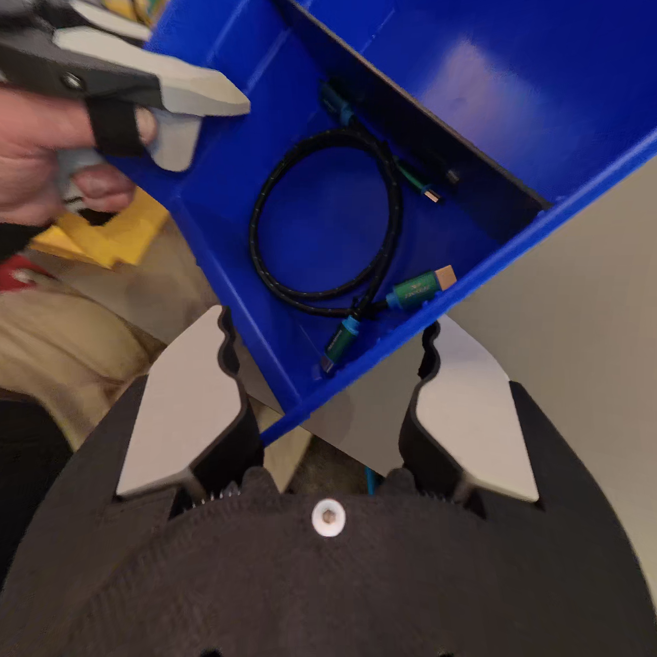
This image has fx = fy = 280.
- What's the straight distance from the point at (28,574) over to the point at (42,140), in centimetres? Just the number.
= 19.9
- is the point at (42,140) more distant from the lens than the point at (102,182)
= no
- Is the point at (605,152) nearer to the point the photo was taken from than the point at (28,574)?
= no
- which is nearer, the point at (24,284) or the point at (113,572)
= point at (113,572)
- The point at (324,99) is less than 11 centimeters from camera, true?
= no
